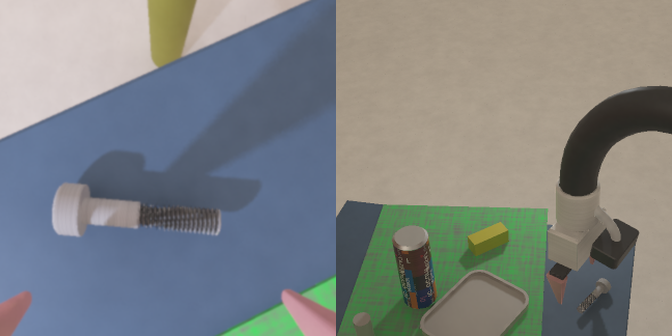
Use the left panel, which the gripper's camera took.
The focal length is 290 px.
Using the gripper's own axes, the move from the fingertips to the bolt is 1 cm to the left, 3 cm up and 2 cm forward.
